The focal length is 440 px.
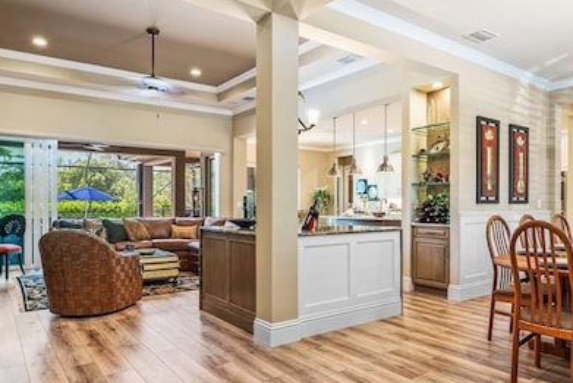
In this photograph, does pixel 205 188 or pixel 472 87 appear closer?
pixel 472 87

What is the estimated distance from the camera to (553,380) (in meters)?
2.55

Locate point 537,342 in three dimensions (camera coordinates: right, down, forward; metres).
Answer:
(1.72, 1.04, 2.77)

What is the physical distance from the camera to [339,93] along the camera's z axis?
21.6 ft

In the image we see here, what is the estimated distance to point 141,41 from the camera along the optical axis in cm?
602

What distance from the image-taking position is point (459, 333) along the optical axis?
358 centimetres

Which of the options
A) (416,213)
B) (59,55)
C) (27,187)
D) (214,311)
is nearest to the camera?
(214,311)

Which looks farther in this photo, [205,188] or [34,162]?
[205,188]

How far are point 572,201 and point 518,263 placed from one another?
5.42 m

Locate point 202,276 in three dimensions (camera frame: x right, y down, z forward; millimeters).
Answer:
(-854, 903, 4725)

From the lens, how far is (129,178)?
12.3 meters

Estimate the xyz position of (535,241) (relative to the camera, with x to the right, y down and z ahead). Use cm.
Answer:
(147, 29, 240)

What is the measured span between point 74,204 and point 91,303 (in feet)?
25.2

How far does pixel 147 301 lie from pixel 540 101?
232 inches

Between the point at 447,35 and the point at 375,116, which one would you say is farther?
the point at 375,116

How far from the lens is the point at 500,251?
379 centimetres

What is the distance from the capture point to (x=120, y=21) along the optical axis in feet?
17.5

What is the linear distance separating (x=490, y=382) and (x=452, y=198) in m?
2.74

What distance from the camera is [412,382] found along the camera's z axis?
2.63m

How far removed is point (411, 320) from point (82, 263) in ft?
10.7

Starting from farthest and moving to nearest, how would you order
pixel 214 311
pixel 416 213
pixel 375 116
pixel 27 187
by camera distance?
pixel 375 116, pixel 27 187, pixel 416 213, pixel 214 311

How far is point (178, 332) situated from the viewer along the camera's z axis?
3.92 meters

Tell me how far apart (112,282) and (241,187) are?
472cm
